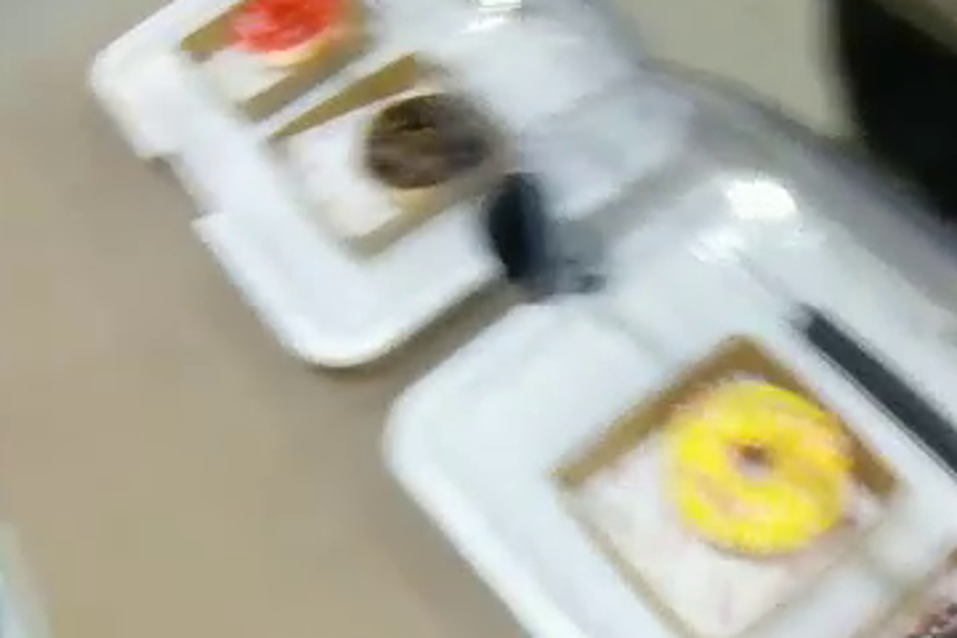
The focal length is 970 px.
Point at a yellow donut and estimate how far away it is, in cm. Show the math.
Location: (761, 461)
Opposite edges: (671, 466), (849, 466)
Apparent size = 849 − 671 = 178 px
Actual size ≈ 9.4 cm
Distance from the camera = focal length × actual size / apparent size = 970 × 9.4 / 178 = 51.2 cm
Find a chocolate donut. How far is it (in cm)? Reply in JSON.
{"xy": [431, 139], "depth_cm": 62.7}
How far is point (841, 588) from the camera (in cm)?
48.3
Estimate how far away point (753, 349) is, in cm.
53.3
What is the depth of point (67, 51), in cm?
79.1
